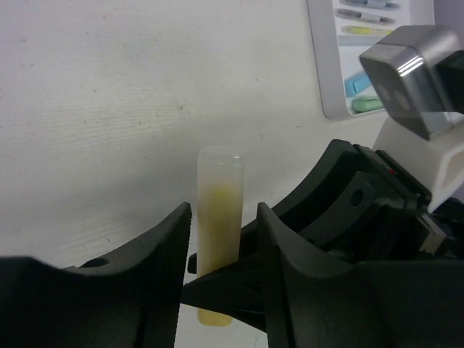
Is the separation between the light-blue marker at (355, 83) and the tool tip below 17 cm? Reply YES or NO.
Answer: NO
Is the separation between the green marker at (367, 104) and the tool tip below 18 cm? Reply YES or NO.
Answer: NO
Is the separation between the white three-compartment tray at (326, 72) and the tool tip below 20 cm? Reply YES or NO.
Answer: NO
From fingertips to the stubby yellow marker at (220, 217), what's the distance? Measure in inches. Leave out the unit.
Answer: 0.3
